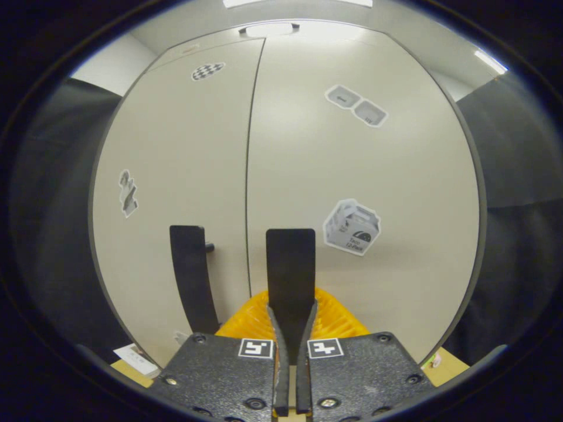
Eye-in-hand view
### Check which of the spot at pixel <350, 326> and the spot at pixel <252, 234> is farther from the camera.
The spot at pixel <252, 234>.

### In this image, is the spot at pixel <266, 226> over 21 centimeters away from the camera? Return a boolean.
False

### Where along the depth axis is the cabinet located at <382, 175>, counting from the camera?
Approximately 14.3 centimeters.

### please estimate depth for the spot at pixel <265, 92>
Approximately 15.7 centimeters.

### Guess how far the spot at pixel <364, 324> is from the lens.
Approximately 13.9 centimeters.

